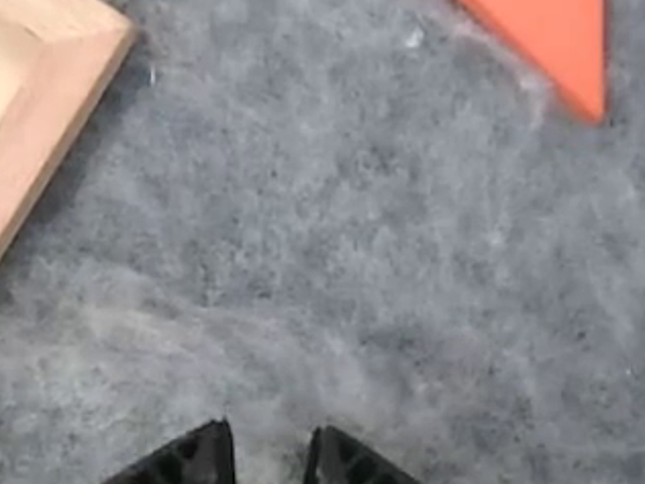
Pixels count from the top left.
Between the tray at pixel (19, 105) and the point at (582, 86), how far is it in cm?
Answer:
About 9 cm, straight-line.
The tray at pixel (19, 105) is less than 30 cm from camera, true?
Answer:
yes
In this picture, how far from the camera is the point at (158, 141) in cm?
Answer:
Close to 16 cm.
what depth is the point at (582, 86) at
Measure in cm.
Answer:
It's 16 cm away.
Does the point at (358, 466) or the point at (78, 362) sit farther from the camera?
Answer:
Farther: the point at (78, 362)
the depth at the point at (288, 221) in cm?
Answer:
Roughly 16 cm from the viewpoint.
